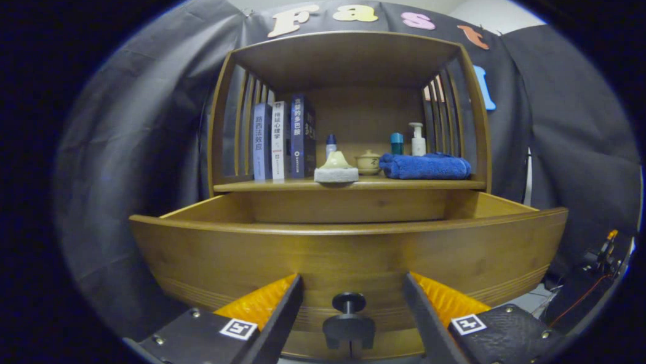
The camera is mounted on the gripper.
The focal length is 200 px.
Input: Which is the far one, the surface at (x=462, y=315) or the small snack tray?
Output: This image doesn't seem to have a small snack tray in it.
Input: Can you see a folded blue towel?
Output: Yep.
